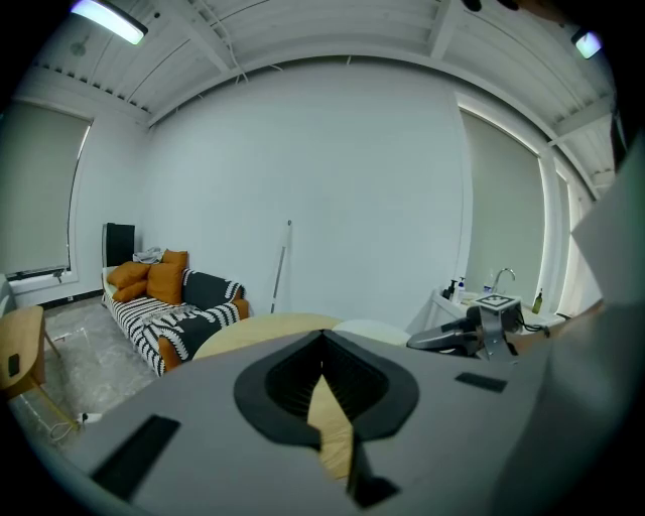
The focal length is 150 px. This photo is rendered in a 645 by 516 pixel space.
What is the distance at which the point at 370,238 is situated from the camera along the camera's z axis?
88.9 centimetres

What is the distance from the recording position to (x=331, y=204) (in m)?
0.906

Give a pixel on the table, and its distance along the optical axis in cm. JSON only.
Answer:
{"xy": [256, 330], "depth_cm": 47.7}

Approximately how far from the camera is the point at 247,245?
3.367ft

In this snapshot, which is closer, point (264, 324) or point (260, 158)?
point (264, 324)

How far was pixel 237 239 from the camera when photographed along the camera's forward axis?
103.5cm

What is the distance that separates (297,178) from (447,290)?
46.63 inches

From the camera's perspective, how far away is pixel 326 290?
0.963m

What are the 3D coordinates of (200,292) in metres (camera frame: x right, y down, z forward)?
(-1.002, 0.291, 1.032)

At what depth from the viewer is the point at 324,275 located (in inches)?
37.60

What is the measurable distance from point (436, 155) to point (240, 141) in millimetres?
1459

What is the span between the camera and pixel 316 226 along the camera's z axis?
3.063 ft

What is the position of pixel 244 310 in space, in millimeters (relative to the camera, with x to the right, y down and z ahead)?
(-561, 385, 989)

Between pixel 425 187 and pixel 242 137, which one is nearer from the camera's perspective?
pixel 425 187

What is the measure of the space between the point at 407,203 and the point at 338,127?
2.251 ft

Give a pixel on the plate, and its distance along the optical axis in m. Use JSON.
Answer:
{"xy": [375, 330], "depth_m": 0.244}

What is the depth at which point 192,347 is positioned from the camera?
0.535 m

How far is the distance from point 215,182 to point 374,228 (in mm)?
1283
